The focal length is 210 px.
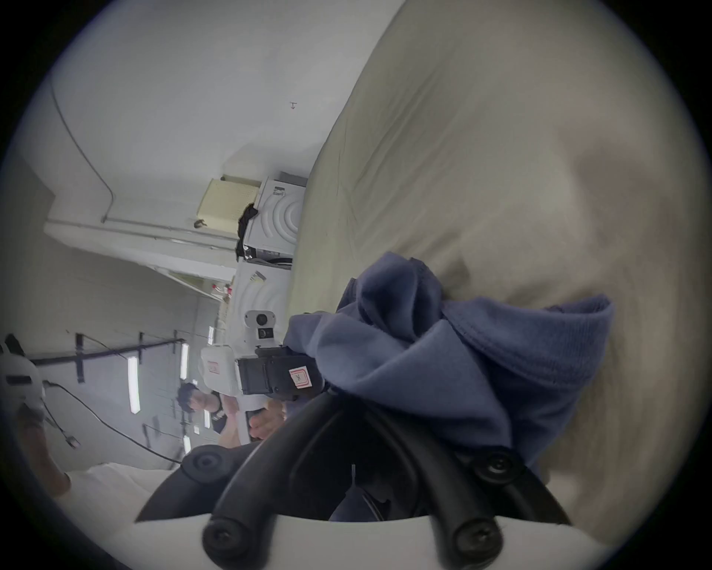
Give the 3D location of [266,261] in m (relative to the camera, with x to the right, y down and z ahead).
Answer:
(-0.580, -0.154, 1.274)

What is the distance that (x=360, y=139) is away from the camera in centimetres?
31.2

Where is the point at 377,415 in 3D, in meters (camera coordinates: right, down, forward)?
(0.008, 0.049, 0.070)

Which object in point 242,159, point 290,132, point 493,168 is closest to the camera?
point 493,168

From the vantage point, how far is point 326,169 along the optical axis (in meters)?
0.612

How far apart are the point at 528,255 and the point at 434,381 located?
6.3cm

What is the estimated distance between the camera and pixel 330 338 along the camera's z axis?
0.291 ft

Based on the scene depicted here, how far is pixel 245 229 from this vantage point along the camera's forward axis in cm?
125.0

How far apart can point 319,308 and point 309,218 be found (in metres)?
0.524

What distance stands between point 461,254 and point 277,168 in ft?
5.502

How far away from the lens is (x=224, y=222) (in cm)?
136.9

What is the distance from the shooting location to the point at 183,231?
1705mm

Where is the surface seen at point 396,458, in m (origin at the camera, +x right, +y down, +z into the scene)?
(0.013, 0.058, 0.054)

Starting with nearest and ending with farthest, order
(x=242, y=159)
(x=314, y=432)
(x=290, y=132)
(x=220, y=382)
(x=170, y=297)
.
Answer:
1. (x=314, y=432)
2. (x=220, y=382)
3. (x=290, y=132)
4. (x=242, y=159)
5. (x=170, y=297)

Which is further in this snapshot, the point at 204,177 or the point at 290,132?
the point at 204,177

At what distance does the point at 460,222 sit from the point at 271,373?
0.197m

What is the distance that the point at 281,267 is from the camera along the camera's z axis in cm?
125.2

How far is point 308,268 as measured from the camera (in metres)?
0.544

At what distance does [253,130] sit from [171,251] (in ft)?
5.151

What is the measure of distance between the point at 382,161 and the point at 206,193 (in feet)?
5.622

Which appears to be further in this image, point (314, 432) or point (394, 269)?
point (394, 269)

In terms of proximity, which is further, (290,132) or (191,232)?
(191,232)

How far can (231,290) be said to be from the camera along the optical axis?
3.912ft
